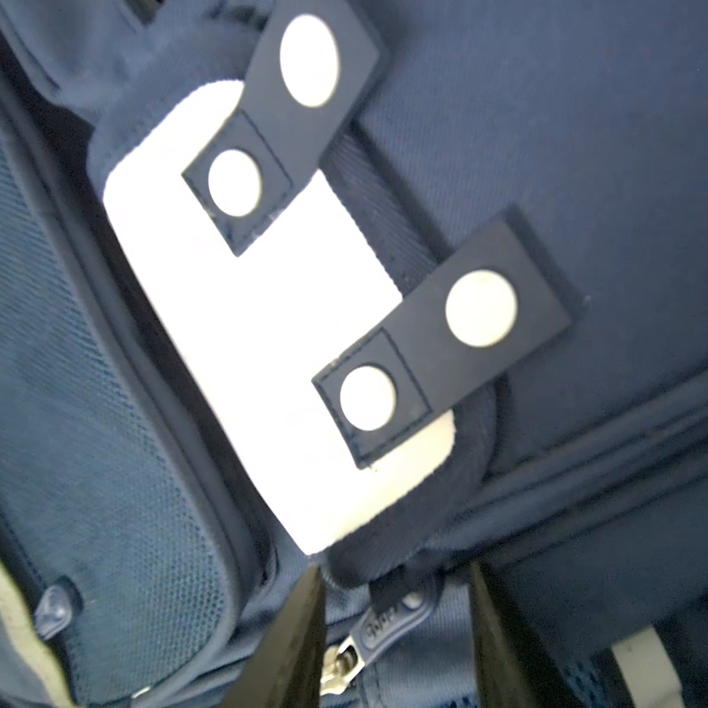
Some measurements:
### Need to know: does aligning with the white reflective strip @ [646, 667] require a leftward move of the jaws?
no

### How far away does the white reflective strip @ [646, 667] sit from the point where this was shot, in mm?
80 mm

